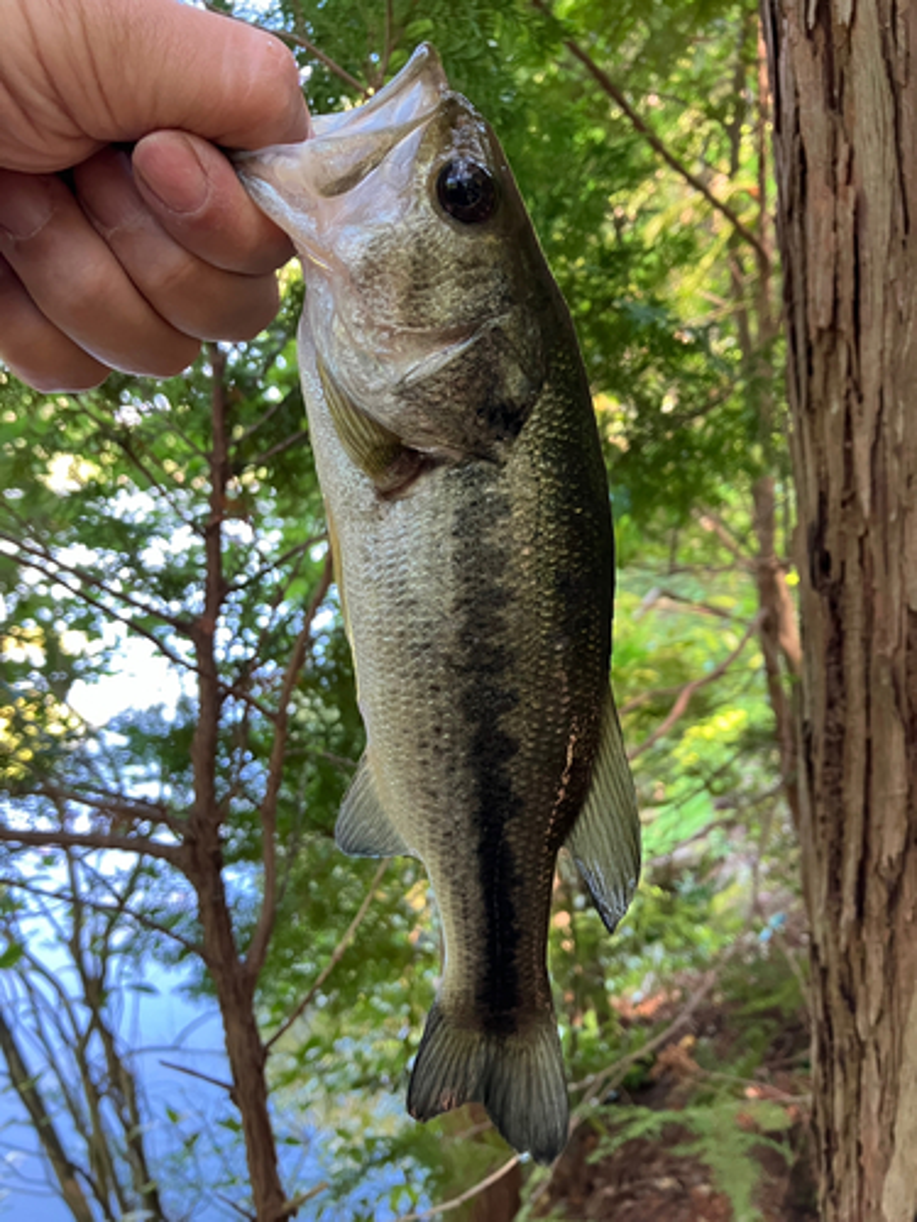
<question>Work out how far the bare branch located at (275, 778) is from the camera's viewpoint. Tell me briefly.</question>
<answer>The range from the camera to the bare branch located at (275, 778) is 0.84 meters.</answer>
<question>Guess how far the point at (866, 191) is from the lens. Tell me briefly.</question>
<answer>Seen from the camera, the point at (866, 191) lies at a depth of 0.78 meters.</answer>
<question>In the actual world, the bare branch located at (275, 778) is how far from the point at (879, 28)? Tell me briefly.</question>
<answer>The distance from the bare branch located at (275, 778) to the point at (879, 28) is 0.75 meters.</answer>
